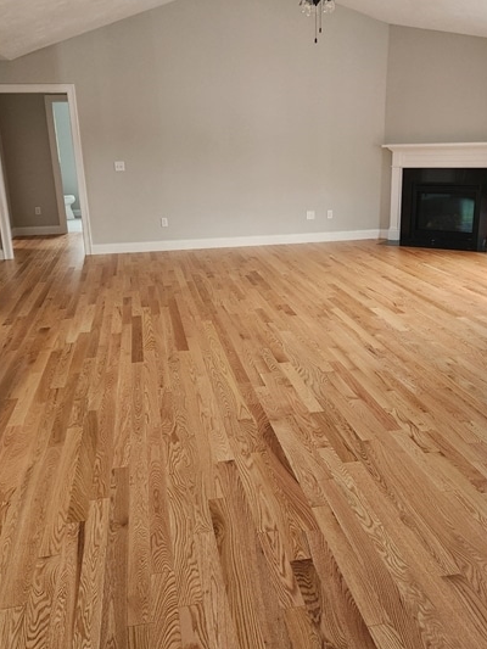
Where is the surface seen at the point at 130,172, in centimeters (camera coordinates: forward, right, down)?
(756, -151, -205)

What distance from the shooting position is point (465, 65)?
281 inches

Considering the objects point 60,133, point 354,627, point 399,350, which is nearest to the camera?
point 354,627

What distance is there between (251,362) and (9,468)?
1691 millimetres

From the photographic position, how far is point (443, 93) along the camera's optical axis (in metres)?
7.37

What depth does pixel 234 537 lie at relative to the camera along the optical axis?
7.13 feet

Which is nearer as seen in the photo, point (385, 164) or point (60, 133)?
point (385, 164)

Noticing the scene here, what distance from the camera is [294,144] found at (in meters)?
7.82

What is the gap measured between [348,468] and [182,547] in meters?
0.88

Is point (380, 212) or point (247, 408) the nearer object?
point (247, 408)

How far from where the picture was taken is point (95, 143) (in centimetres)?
738

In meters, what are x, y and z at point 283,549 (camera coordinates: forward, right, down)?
(2.09, 0.15, 0.83)

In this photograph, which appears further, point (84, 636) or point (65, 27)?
point (65, 27)

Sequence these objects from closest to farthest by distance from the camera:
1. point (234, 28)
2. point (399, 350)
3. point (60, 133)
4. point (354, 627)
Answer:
point (354, 627) → point (399, 350) → point (234, 28) → point (60, 133)

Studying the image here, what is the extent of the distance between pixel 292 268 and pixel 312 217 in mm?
1780

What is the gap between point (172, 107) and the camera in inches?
293

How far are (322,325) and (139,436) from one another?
2118 mm

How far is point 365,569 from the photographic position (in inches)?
78.3

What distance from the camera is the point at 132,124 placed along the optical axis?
7406 millimetres

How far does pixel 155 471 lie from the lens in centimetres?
263

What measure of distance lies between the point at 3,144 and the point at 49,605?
8.69 metres

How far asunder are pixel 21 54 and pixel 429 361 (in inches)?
234

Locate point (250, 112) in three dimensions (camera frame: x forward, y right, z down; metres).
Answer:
(7.62, 0.10, -2.90)
